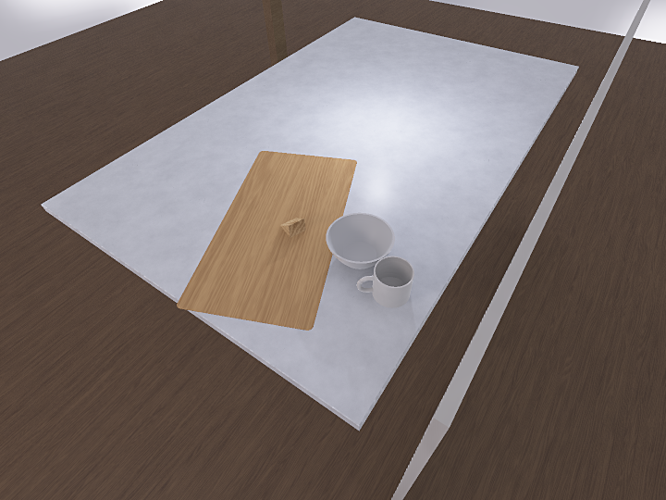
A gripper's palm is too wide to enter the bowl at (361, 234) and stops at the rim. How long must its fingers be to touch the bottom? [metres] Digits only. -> 0.064
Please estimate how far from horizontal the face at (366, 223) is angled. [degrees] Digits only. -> 64
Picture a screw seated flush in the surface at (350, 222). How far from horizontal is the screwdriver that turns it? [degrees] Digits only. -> 24
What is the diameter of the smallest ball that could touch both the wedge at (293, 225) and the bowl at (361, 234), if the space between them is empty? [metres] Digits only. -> 0.086
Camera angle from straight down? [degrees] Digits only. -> 41
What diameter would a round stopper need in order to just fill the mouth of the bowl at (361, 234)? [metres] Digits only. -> 0.151
